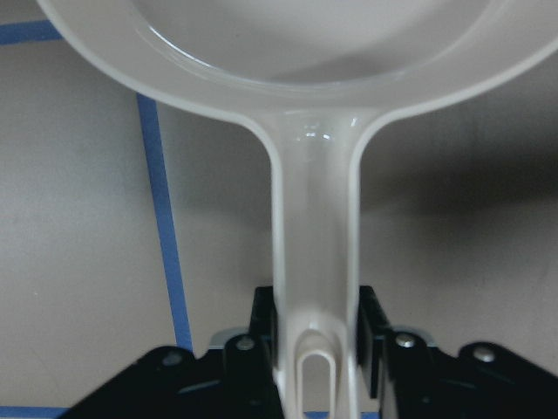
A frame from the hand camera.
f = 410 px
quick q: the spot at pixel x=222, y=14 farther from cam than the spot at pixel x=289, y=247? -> yes
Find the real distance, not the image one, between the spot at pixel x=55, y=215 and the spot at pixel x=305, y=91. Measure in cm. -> 16.1
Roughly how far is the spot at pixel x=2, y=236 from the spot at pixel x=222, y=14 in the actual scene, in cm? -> 18.5
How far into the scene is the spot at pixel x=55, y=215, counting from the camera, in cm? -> 23.6
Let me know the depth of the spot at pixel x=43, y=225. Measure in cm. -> 23.9
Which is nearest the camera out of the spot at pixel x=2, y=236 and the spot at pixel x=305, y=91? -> spot at pixel x=305, y=91
